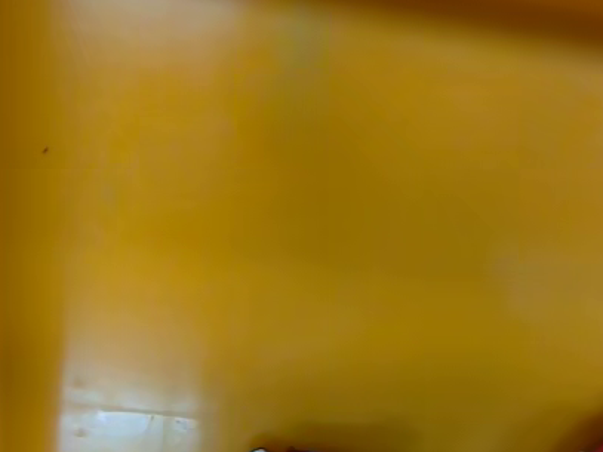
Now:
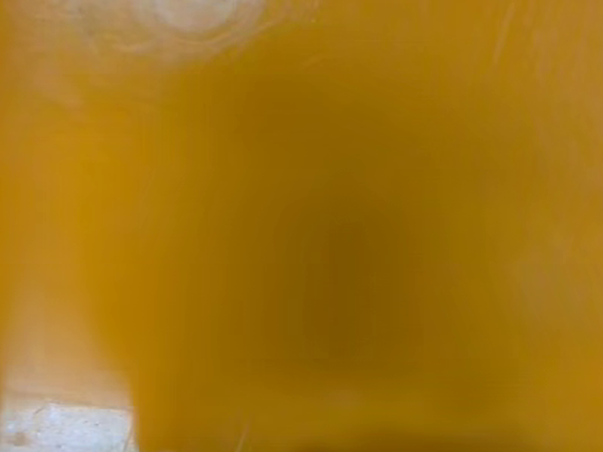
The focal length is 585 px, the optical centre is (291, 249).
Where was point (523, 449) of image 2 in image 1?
[408, 432]
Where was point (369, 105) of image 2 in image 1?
[287, 228]
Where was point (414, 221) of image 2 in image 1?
[321, 294]
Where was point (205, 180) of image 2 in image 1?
[189, 275]
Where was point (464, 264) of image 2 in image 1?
[356, 318]
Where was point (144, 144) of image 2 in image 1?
[151, 257]
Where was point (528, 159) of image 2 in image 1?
[391, 254]
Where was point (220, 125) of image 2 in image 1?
[196, 244]
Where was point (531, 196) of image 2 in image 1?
[395, 276]
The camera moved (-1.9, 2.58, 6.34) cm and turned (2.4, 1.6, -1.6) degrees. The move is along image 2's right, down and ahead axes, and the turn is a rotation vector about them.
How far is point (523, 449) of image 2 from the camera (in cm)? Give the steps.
Match in image 1: (408, 432)
Lens distortion: small
With the camera's turn undone = (408, 432) rotated by (-2.4, -1.6, 1.6) degrees = (387, 461)
Disparity in x = 387 - 523 = -136 px
Pixels from centre = 387 - 291 = 96 px
Depth = (focal length × move right - pixels from centre × move ahead) / disparity = (585 × (-1.9) - 96 × 6.34) / (-136) = (-1111.5 - 608.64) / (-136) = -1720.14 / (-136) = 12.6 cm
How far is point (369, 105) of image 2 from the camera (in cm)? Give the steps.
Match in image 1: (287, 228)
Lens distortion: small
With the camera's turn undone = (287, 228) rotated by (-2.4, -1.6, 1.6) degrees = (271, 252)
Disparity in y = 252 - 105 = 147 px
Pixels from centre = 252 - 249 = 3 px
Depth = (focal length × move down - pixels from centre × move ahead) / disparity = (585 × 2.58 - 3 × 6.34) / 147 = (1509.3 - 19.02) / 147 = 1490.28 / 147 = 10.1 cm
